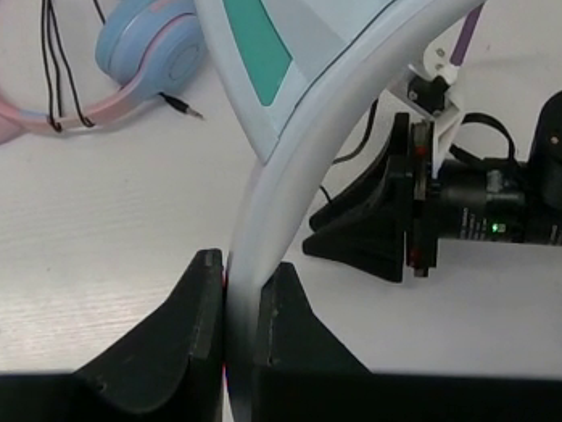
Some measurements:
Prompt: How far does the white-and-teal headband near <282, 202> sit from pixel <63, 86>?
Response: 44.0 centimeters

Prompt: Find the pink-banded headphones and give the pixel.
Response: <65, 24>

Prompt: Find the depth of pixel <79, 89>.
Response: 51.4 centimeters

